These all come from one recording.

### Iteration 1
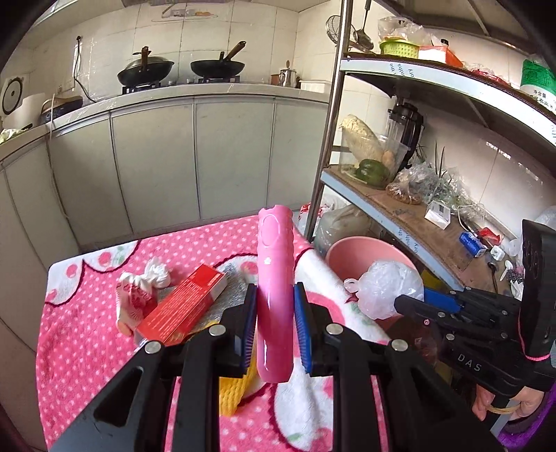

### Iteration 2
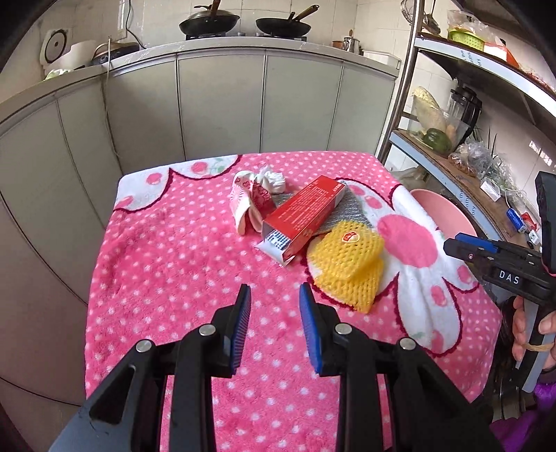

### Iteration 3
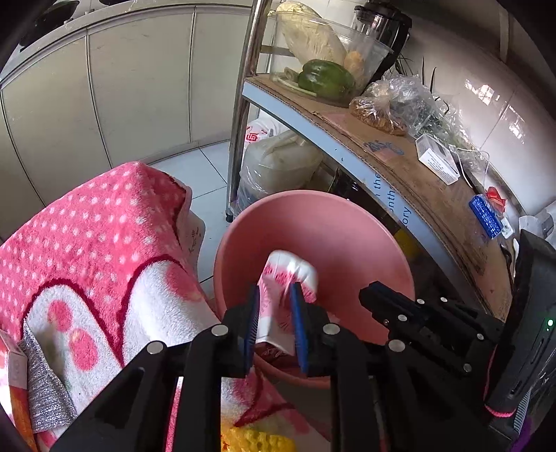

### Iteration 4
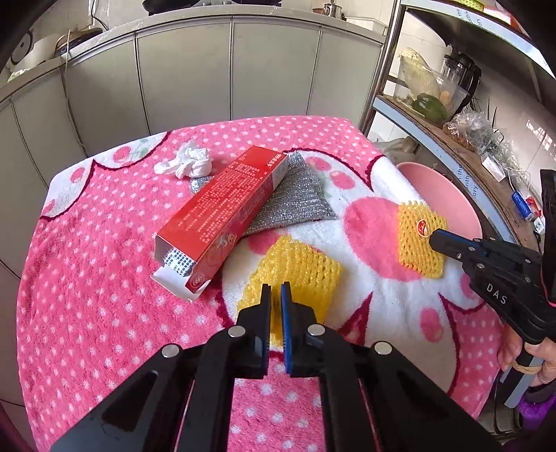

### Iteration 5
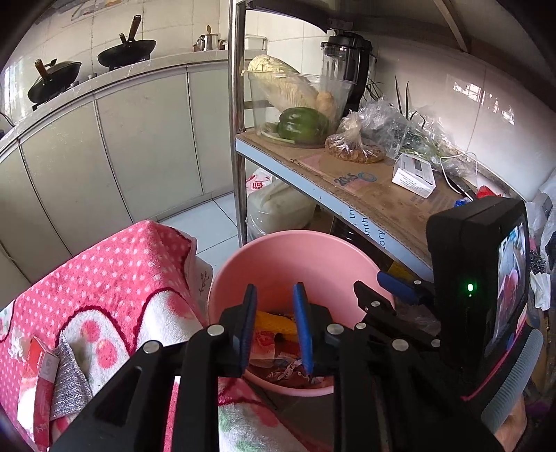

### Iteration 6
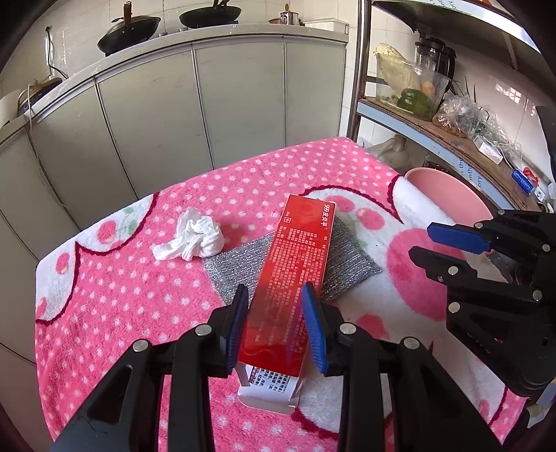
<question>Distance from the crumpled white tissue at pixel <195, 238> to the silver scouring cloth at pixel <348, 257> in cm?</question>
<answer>Approximately 12.9 centimetres</answer>
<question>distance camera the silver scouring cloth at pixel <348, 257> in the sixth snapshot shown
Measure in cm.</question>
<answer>Approximately 17.4 centimetres</answer>
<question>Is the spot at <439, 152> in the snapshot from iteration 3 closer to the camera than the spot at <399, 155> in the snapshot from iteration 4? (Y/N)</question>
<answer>Y</answer>
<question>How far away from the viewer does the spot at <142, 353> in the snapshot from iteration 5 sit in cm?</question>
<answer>Approximately 6.0 centimetres</answer>
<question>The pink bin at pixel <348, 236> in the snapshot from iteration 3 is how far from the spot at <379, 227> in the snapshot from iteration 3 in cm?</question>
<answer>Approximately 5.2 centimetres</answer>
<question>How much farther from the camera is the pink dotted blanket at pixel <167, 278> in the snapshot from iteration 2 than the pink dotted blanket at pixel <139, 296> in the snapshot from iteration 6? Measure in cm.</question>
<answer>4.8 centimetres</answer>
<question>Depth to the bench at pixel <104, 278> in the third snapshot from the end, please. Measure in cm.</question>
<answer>Approximately 13.9 centimetres</answer>
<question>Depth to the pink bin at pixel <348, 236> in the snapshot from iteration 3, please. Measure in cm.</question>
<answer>Approximately 29.6 centimetres</answer>
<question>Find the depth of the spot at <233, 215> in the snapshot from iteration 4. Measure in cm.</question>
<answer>Approximately 15.5 centimetres</answer>
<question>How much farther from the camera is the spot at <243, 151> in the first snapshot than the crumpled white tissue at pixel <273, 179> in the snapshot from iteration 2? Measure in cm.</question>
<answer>71.4 centimetres</answer>
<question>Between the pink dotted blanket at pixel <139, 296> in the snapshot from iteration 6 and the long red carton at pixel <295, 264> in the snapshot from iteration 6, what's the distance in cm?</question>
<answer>Approximately 13.8 centimetres</answer>
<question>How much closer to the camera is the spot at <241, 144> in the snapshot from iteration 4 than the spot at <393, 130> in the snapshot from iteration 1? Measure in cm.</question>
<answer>36.8 centimetres</answer>
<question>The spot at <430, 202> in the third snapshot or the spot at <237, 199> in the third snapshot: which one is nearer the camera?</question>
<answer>The spot at <430, 202> in the third snapshot</answer>
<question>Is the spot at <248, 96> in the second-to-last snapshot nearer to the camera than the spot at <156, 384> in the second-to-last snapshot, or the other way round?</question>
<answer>The spot at <156, 384> in the second-to-last snapshot</answer>
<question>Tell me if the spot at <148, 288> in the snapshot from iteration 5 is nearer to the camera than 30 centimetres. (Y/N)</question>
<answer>Y</answer>
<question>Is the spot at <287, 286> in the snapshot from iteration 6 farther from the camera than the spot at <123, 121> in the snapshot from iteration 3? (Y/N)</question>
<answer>N</answer>
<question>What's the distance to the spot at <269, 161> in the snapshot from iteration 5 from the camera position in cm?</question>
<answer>Approximately 41.1 centimetres</answer>
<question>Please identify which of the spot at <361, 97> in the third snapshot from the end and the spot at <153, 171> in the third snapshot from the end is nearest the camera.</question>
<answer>The spot at <153, 171> in the third snapshot from the end</answer>
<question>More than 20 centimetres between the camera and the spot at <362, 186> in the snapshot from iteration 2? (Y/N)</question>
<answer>Y</answer>
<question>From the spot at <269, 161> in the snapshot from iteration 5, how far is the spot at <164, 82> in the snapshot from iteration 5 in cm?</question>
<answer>Approximately 65.2 centimetres</answer>
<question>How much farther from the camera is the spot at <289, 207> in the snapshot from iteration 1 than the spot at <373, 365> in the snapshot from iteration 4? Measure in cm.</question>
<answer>132.0 centimetres</answer>
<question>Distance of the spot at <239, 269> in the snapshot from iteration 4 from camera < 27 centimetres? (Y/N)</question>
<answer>Y</answer>
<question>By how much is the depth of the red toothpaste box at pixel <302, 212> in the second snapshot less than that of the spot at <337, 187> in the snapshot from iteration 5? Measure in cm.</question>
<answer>5.5 centimetres</answer>
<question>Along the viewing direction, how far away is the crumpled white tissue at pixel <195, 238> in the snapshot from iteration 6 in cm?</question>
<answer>Approximately 16.9 centimetres</answer>
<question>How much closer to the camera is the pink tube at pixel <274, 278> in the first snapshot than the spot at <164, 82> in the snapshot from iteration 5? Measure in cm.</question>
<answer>47.8 centimetres</answer>
